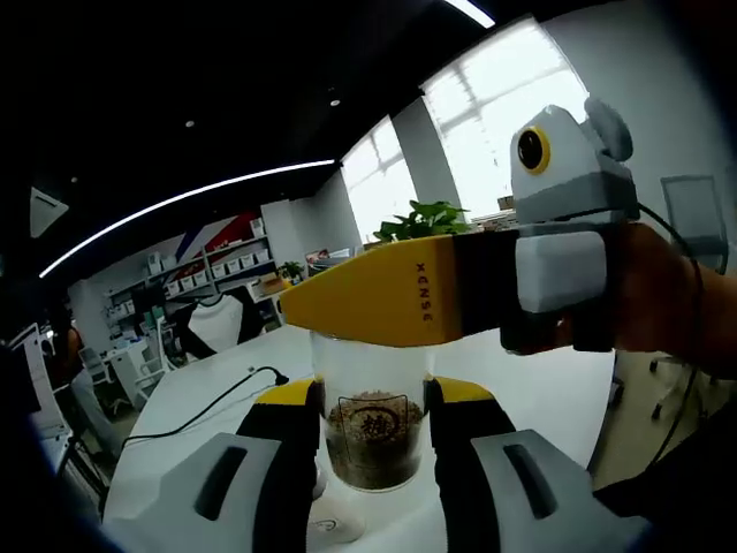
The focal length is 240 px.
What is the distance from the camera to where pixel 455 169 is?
2.415m

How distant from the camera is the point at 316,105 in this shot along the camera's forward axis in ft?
8.179

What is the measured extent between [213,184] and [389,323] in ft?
12.784

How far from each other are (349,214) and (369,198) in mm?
757

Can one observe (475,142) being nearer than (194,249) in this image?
Yes

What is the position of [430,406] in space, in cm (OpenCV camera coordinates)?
(2.3, 5.5, 8.9)

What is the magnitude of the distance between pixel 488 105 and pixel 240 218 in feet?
16.695

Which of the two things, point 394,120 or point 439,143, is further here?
point 394,120

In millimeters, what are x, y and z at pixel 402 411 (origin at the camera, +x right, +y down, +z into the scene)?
(10, 50, 79)

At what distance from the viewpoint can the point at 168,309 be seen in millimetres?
3611

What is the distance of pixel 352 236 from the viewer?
4722 mm

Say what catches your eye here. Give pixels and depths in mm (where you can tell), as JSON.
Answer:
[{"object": "black cable", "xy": [209, 409]}, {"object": "seasoning bottle", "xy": [371, 430], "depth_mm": 77}, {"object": "potted plant", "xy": [425, 218], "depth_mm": 892}]

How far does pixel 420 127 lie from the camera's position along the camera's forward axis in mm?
2500

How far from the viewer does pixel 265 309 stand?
3.947 m

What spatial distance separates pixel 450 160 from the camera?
2403mm

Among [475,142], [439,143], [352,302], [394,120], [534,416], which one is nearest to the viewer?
[352,302]

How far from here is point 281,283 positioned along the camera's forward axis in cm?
292.4

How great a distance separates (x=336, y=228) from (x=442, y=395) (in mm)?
5254
